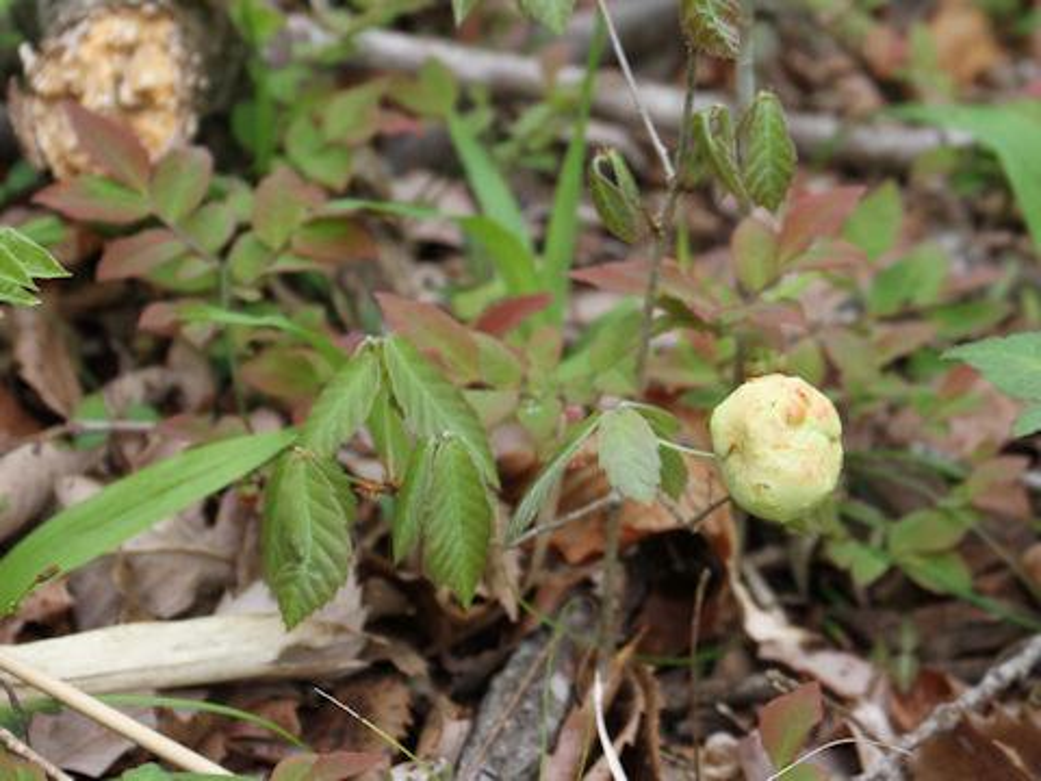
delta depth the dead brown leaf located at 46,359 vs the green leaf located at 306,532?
~13.3 cm
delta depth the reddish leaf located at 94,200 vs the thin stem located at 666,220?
~6.0 cm
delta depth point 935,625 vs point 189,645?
~8.1 cm
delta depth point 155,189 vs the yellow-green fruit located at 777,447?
~12.1 cm
